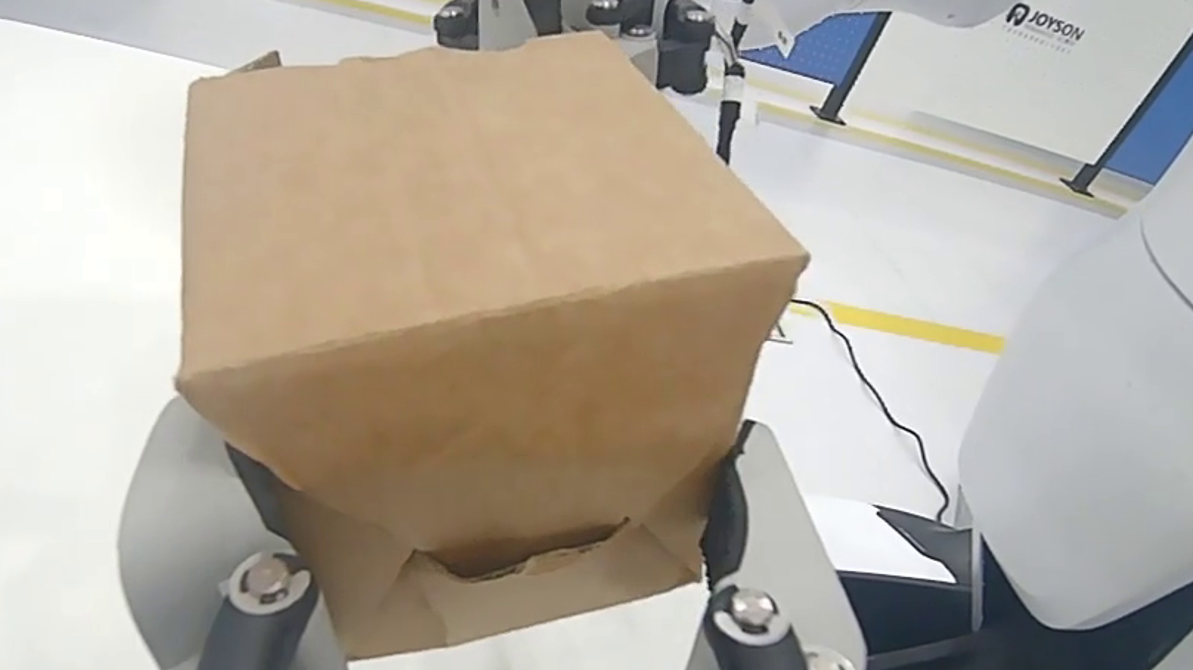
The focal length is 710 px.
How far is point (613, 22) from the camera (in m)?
0.212
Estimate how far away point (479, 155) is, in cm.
9.9
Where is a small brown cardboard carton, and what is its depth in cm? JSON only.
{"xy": [482, 301], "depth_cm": 8.0}
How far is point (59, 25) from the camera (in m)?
2.015
